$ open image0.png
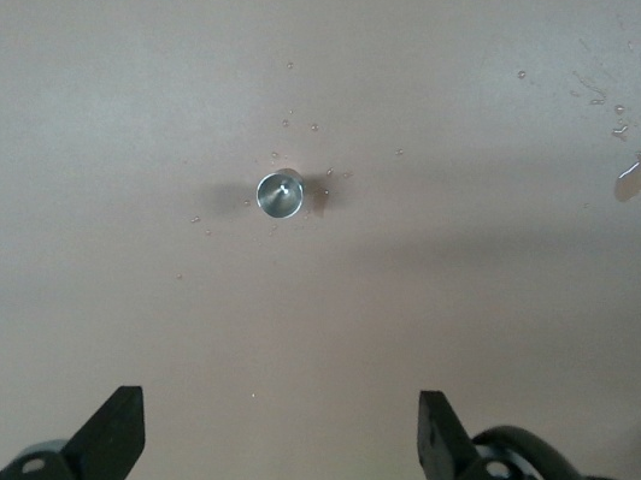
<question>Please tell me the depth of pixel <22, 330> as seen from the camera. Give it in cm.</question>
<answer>Approx. 63.8cm</answer>
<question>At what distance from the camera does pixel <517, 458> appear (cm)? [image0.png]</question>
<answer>Approx. 11.6cm</answer>
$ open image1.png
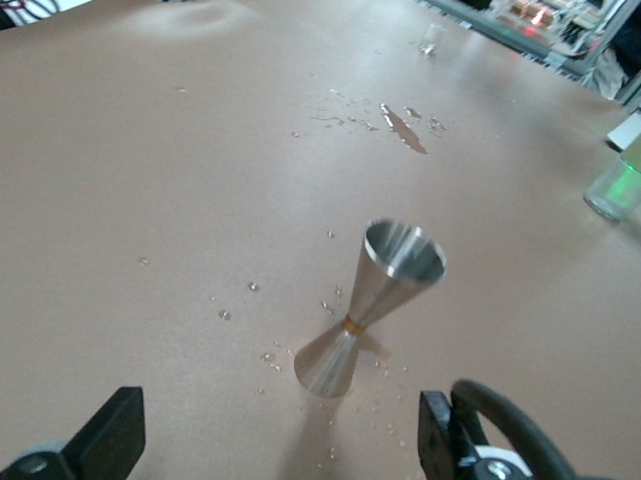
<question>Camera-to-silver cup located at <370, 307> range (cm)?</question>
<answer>Approx. 25.7cm</answer>
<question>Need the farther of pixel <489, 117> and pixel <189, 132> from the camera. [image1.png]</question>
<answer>Pixel <489, 117></answer>
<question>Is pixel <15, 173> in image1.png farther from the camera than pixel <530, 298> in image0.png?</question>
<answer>No</answer>
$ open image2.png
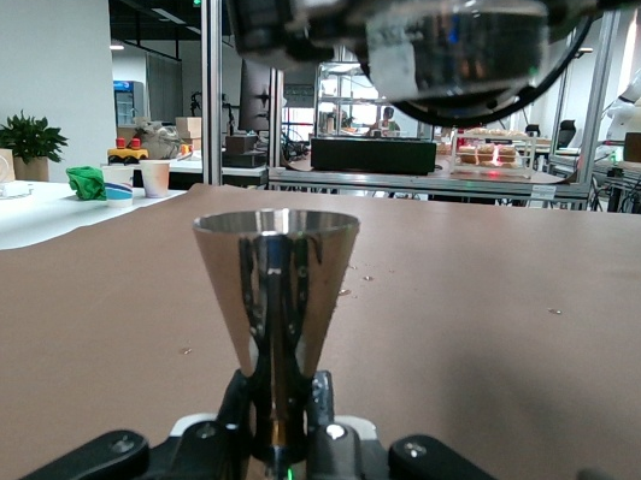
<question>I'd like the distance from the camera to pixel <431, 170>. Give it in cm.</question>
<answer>Approx. 182.5cm</answer>
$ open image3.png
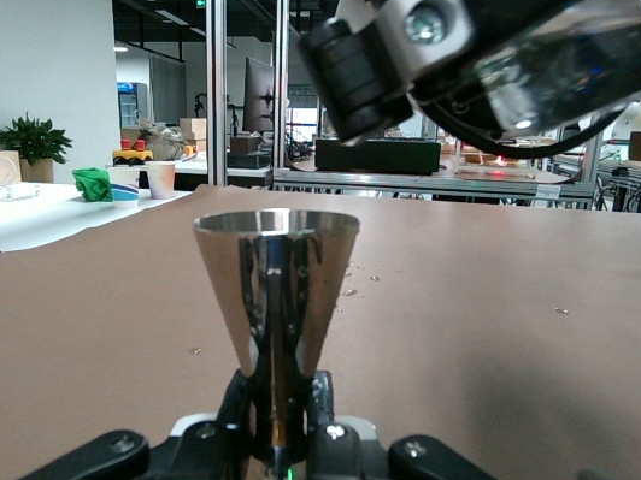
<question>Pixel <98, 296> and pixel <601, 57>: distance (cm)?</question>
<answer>Approx. 47.4cm</answer>
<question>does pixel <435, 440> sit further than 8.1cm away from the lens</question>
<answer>Yes</answer>
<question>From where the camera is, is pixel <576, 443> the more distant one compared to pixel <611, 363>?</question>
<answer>No</answer>
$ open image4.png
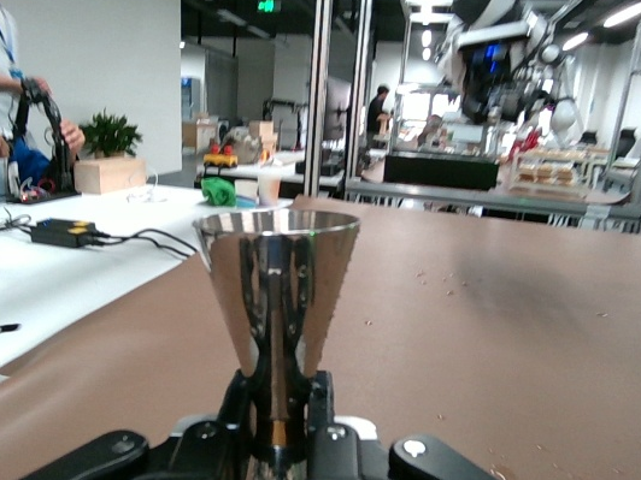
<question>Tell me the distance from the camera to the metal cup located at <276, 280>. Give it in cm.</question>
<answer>Approx. 10.9cm</answer>
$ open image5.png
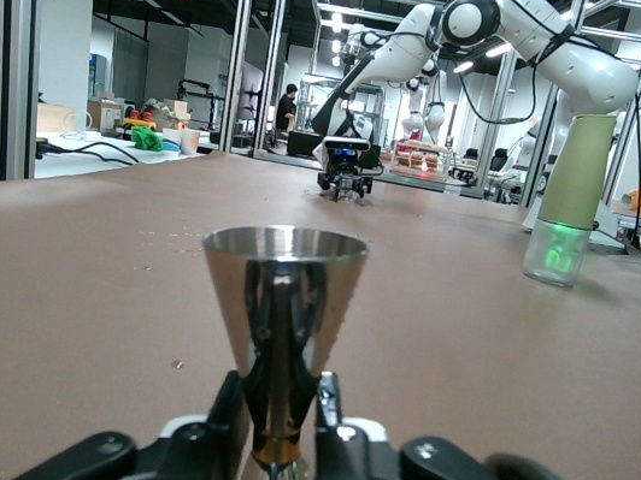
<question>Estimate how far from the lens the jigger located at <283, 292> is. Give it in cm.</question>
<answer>Approx. 11.1cm</answer>
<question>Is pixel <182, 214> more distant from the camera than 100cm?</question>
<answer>No</answer>
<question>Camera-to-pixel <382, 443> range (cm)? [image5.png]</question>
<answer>Approx. 12.4cm</answer>
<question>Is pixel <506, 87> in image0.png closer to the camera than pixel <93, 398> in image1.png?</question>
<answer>No</answer>
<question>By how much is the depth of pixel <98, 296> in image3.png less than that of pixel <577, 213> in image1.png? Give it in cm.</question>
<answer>24.5cm</answer>
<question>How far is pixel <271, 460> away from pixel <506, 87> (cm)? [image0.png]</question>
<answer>Approx. 61.0cm</answer>
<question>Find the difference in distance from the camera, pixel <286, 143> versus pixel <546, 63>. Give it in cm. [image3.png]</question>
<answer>Approx. 168.2cm</answer>
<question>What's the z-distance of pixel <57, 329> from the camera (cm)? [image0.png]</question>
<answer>Approx. 63.9cm</answer>
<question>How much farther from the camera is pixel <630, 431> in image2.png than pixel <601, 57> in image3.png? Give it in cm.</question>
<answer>13.4cm</answer>
